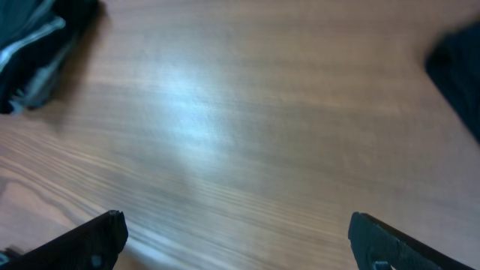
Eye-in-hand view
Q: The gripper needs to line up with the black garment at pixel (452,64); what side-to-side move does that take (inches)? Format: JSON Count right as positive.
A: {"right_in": 9.0}
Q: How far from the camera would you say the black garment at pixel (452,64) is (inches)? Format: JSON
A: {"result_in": 10.1}
